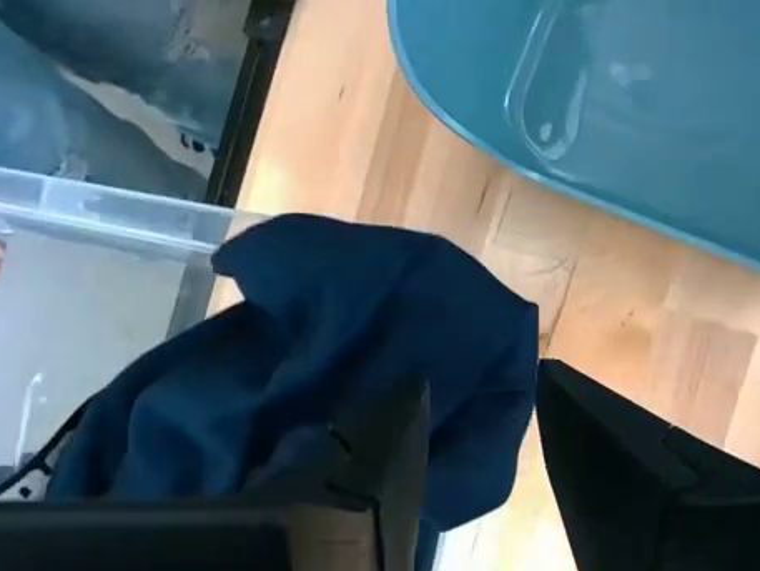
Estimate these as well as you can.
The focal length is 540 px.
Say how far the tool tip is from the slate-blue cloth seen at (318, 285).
2.3in

